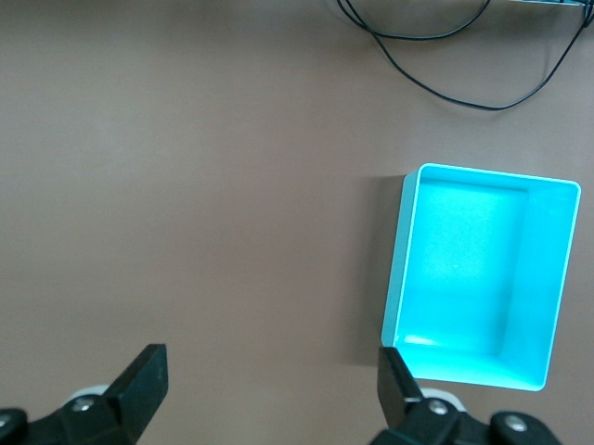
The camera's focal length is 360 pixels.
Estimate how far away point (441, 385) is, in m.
0.64
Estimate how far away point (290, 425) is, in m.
0.65
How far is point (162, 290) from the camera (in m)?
0.63
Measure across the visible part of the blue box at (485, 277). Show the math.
Physical size ~ 25.6 cm
Edge pixels: (391, 264), (561, 289)
Apparent size = sqrt((561 - 391)**2 + (289 - 264)**2) = 172 px
